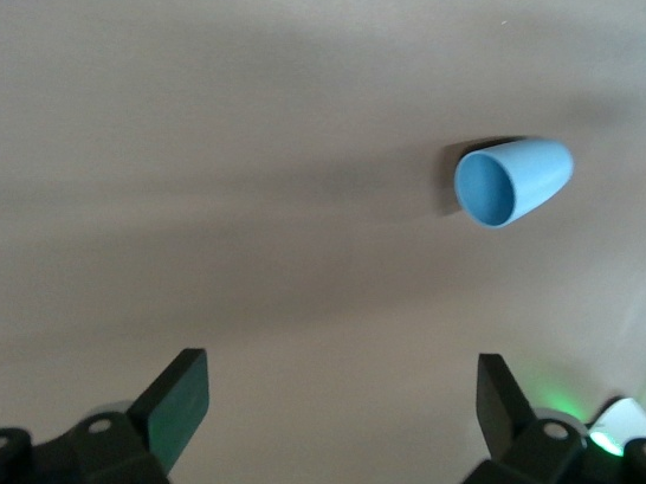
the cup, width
2.7 inches
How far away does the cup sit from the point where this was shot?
19.1 inches
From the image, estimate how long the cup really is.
4.8 inches
